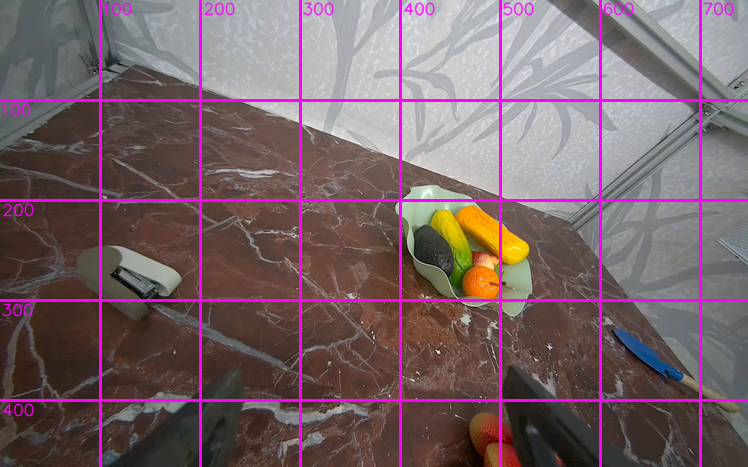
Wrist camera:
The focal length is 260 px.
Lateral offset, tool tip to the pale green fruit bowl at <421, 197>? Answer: Right by 8.7 cm
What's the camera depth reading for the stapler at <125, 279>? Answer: 21.8 cm
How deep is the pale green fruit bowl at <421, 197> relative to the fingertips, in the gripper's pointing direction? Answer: 35.5 cm
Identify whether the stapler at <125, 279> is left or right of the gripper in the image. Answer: Left
